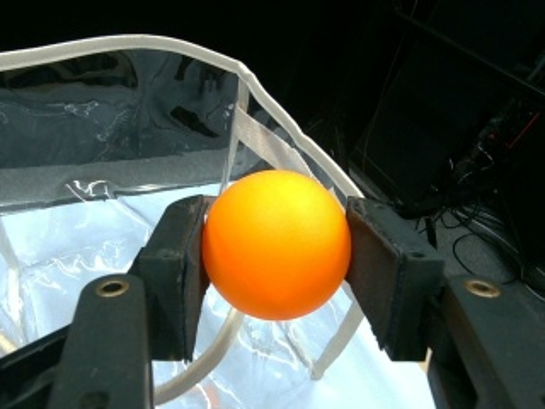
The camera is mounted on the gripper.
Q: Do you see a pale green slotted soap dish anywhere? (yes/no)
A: no
Q: Where in the image can you see a pale cloth strip? If something is missing from the image, reply "absent".
A: column 79, row 45
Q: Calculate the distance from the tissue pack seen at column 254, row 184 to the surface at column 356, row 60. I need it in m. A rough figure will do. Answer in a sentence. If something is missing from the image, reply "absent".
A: absent
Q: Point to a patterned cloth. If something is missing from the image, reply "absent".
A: absent
